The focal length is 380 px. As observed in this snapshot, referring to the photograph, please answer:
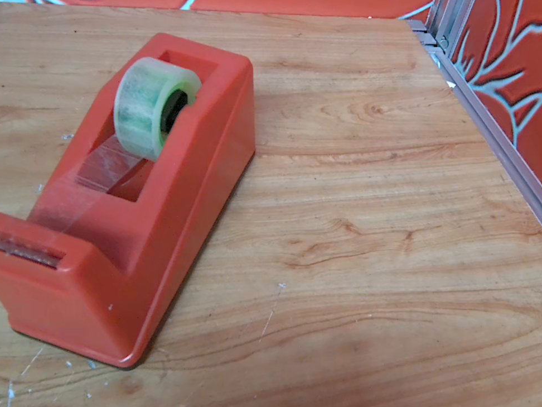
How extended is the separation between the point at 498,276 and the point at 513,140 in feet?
0.723

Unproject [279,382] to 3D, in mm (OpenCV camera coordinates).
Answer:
(4, 77, 169)

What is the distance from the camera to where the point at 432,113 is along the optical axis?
1.045ft

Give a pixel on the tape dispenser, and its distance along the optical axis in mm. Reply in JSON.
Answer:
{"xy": [111, 210], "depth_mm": 165}

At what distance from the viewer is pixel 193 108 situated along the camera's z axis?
0.186 m

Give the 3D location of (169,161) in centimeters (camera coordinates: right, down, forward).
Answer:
(-4.3, -1.6, 17.3)

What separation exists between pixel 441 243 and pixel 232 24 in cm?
29.4

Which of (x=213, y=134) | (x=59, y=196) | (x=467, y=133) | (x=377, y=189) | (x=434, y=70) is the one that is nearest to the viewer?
(x=59, y=196)

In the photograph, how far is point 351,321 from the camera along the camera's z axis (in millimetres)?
189

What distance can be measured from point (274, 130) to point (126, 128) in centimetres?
13.0

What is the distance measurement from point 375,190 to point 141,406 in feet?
0.590

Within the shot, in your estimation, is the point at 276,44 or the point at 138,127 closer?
the point at 138,127

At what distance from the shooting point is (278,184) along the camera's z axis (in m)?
0.253

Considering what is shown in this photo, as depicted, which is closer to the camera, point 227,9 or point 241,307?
point 241,307

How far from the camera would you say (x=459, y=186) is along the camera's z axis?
0.261 metres

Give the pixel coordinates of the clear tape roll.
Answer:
(151,108)

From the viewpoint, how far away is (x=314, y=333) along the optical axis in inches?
7.27

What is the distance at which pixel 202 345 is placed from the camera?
181 mm

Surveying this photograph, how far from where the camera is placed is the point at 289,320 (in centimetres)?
18.9
